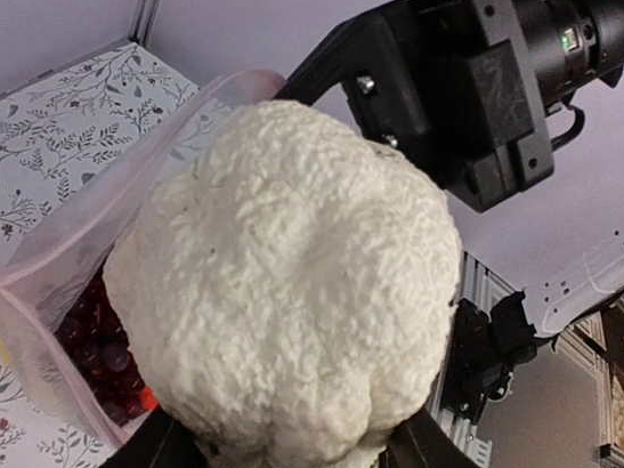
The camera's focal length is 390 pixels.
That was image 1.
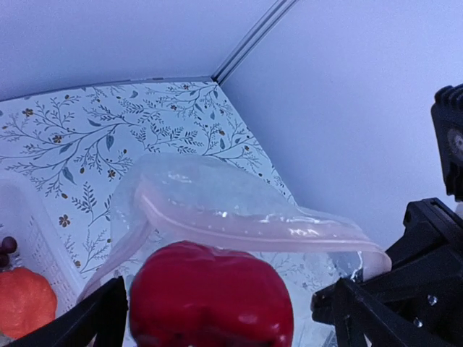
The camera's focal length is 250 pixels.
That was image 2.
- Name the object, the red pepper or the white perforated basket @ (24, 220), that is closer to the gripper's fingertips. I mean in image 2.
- the red pepper
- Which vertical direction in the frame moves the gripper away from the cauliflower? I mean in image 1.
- down
